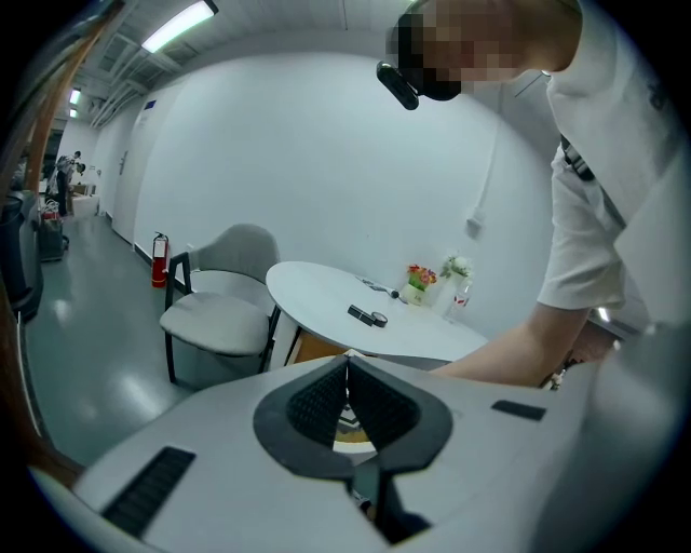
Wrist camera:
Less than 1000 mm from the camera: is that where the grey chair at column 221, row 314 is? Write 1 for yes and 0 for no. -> 1
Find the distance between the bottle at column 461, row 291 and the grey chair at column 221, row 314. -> My estimate is 1132 mm.
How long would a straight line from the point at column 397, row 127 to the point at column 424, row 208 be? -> About 492 mm, straight-line.
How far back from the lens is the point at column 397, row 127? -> Estimated at 700 mm.
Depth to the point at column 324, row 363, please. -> It's roughly 94 mm from the lens.
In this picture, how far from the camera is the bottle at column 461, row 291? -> 711 mm or so.
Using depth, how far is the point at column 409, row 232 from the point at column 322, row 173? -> About 572 mm.
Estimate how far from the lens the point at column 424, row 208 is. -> Close to 793 mm.
